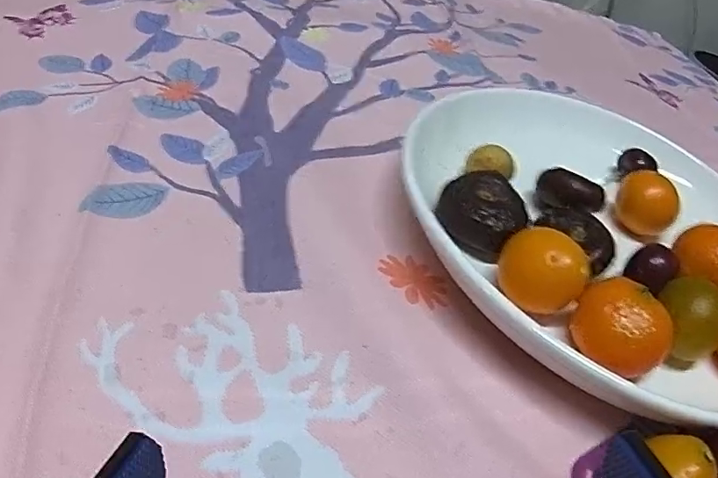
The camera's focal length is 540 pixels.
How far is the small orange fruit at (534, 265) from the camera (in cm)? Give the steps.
True size ≈ 3.6 cm
Endpoints: (504, 244), (579, 296)
Size in pixels = sqrt((579 - 504)^2 + (296 - 244)^2) = 91 px
Depth = focal length * true size / size in pixels = 540 * 3.6 / 91 = 21.4 cm
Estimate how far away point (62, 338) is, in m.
0.18
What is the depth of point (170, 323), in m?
0.19
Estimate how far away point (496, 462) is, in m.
0.18
